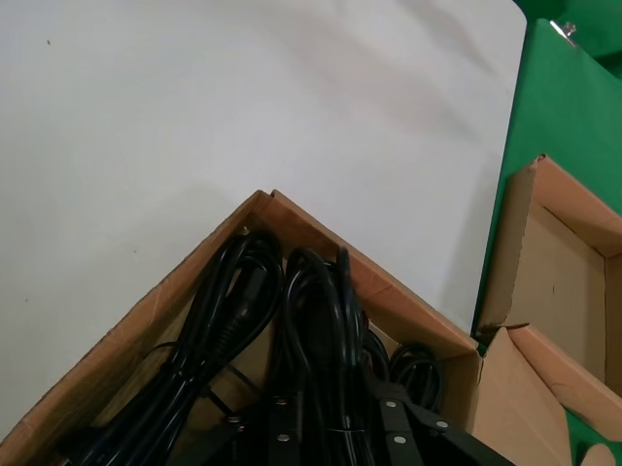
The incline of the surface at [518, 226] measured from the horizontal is 80 degrees.
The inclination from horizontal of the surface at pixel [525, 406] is 16 degrees.
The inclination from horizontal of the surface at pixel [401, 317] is 87 degrees.
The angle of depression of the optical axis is 54 degrees.
